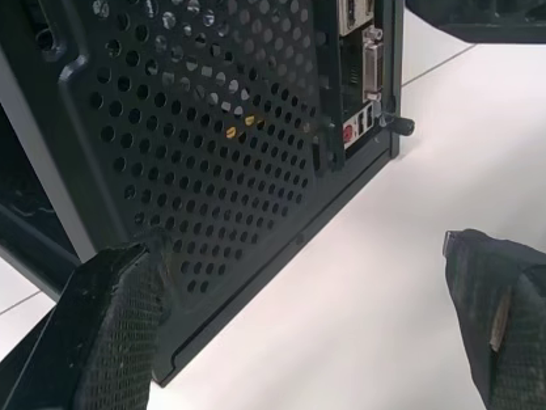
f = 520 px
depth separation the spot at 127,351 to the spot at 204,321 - 127 mm
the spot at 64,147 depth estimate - 134 mm
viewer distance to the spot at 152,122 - 155 mm
